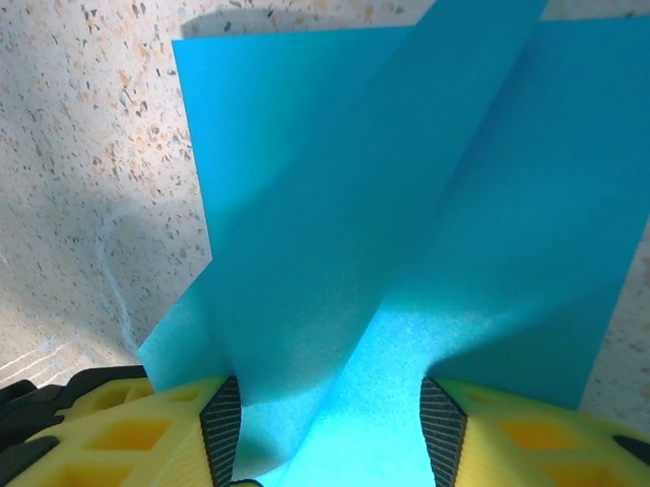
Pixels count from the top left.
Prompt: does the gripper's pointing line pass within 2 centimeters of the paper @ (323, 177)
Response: No.

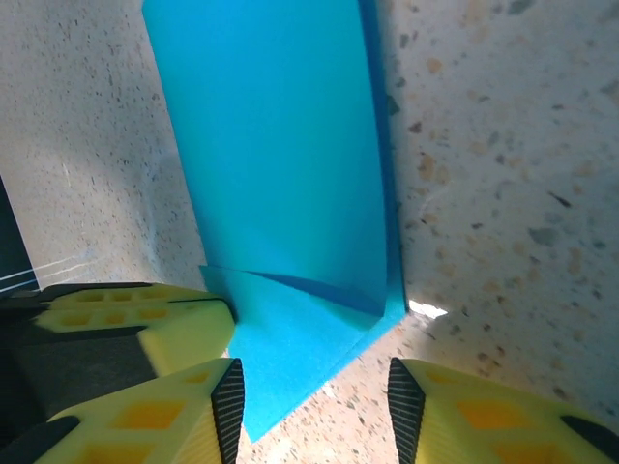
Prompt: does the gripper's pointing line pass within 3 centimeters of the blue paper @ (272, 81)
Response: No.

